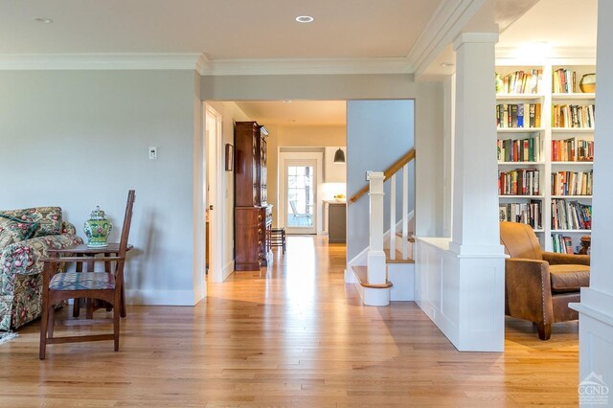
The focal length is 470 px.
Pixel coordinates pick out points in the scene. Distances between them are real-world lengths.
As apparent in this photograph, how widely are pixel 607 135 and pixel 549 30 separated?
2.85 metres

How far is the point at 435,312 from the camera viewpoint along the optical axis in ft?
13.1

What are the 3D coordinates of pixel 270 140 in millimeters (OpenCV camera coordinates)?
(-790, -1401, 10383)

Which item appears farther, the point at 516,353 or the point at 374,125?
the point at 374,125

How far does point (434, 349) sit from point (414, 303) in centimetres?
146

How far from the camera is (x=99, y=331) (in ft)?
12.4

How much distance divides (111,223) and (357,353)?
266cm

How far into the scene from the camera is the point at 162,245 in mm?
4730

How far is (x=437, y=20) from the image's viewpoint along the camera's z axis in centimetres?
364

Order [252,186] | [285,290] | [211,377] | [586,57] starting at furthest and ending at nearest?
[252,186] → [285,290] → [586,57] → [211,377]

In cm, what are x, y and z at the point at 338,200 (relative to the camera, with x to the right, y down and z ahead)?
(79, -8, 1157)

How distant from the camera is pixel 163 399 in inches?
98.7

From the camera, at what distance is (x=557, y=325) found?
402 cm

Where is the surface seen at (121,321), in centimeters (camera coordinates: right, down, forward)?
(-161, 102, 410)

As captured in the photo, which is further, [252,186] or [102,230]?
[252,186]

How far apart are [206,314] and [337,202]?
699 centimetres

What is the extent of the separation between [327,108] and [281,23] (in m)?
4.54

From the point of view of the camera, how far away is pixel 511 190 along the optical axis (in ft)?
15.3

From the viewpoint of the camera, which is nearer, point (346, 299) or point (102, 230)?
point (102, 230)

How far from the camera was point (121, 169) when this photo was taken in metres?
4.74

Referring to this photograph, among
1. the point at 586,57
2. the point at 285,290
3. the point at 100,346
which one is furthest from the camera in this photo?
the point at 285,290

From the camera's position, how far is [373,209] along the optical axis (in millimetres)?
4703

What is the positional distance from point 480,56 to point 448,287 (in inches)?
66.9
